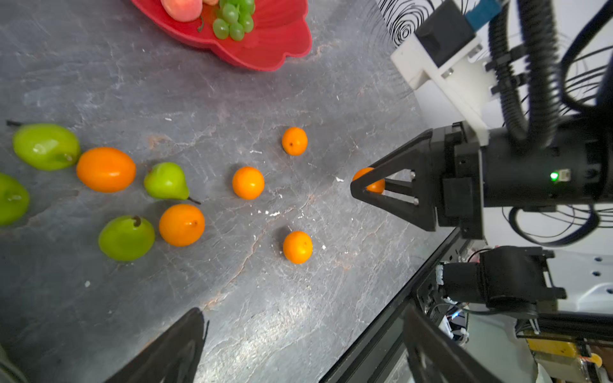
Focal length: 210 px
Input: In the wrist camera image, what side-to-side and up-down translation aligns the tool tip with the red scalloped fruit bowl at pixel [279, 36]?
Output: 0.034m left and 0.137m up
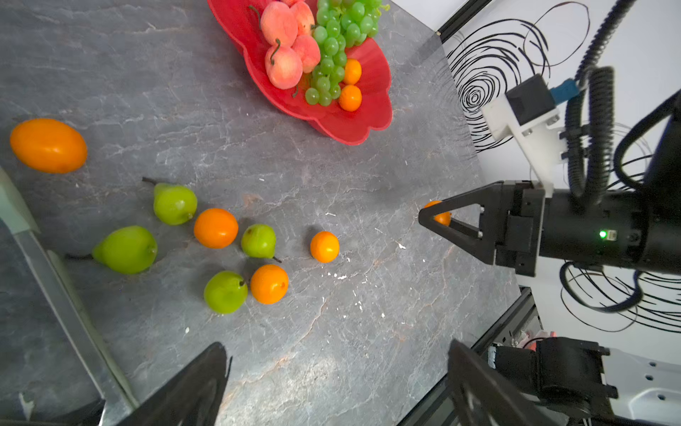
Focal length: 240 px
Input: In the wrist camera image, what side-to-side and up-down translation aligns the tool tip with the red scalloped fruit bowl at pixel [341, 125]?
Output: 0.006m right and 0.044m up
